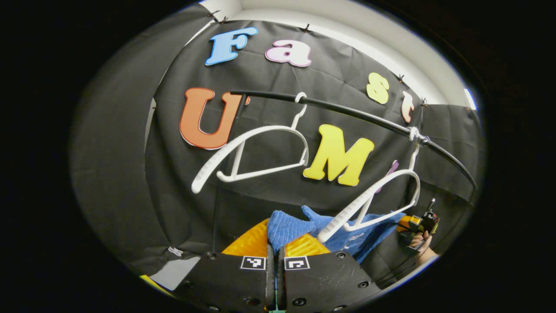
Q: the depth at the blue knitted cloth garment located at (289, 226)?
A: 4.4 in
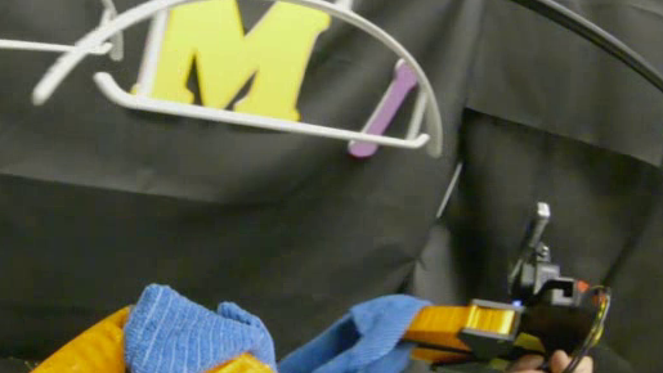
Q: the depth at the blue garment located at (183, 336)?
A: 4.4 in
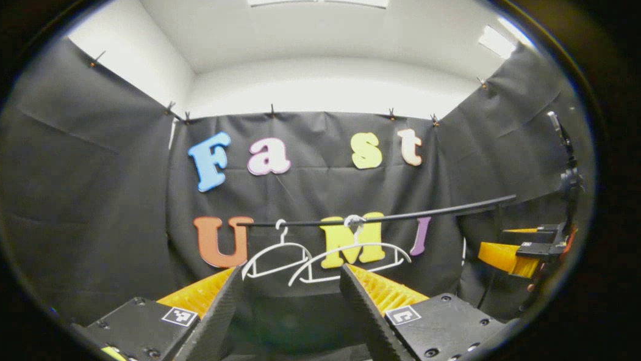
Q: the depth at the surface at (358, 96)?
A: 67.6 in
